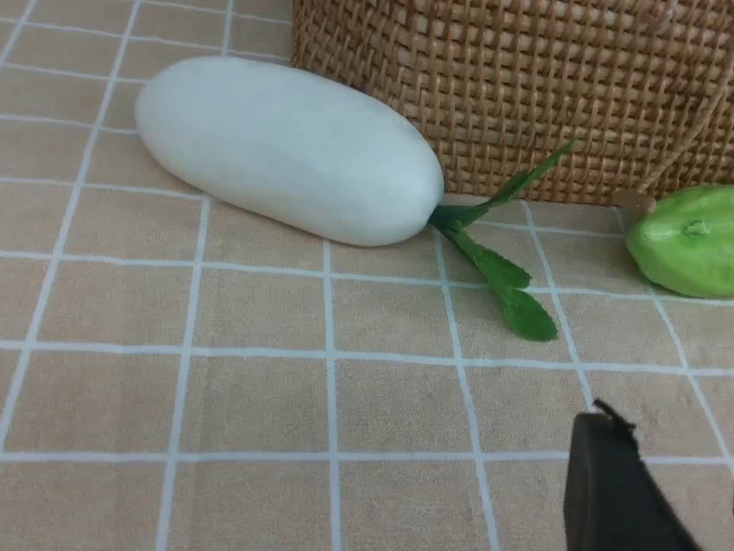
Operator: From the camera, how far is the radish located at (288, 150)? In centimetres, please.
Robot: 28.8 cm
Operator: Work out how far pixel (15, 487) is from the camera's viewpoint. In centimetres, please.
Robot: 20.9 cm
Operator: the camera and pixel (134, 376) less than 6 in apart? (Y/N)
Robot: N
